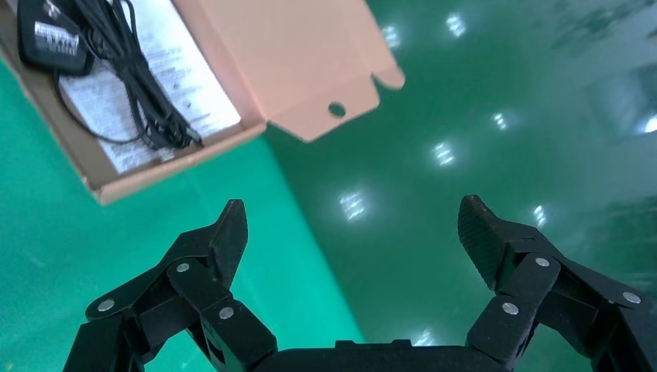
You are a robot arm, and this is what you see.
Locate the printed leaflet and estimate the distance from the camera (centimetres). (174, 84), 37.8 centimeters
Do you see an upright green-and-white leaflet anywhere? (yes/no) no
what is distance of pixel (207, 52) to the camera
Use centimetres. I'd estimate 39.6 centimeters.
